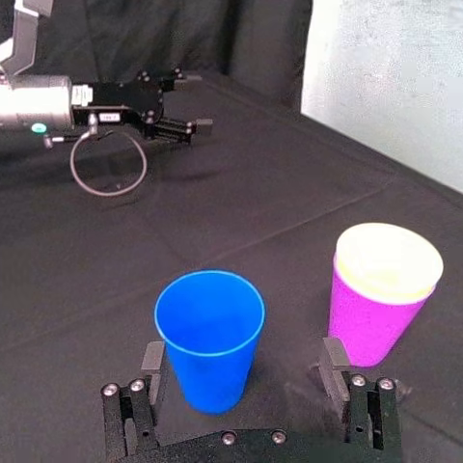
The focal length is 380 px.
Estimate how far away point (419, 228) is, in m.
0.409
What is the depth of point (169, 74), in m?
0.452
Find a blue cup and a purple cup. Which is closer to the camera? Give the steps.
Blue cup: pixel (208, 338), depth ≈ 27.8 cm
Purple cup: pixel (379, 323), depth ≈ 23.7 cm
Depths: 23.7 < 27.8
Closer: purple cup
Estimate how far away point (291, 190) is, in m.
0.472
